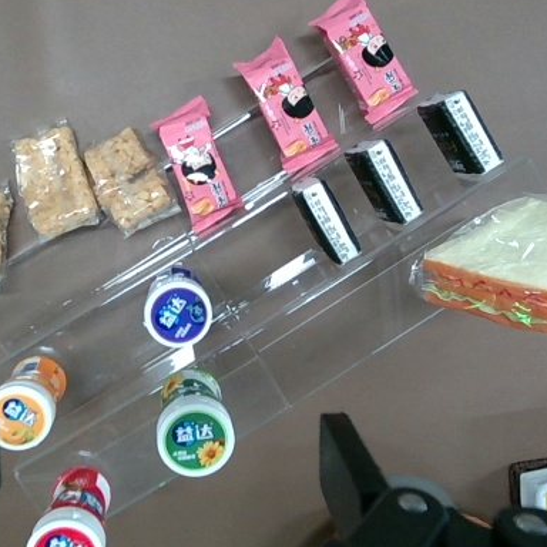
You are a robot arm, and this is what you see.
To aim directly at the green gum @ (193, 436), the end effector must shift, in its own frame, down.
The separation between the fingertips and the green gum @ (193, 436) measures 24.8 cm.
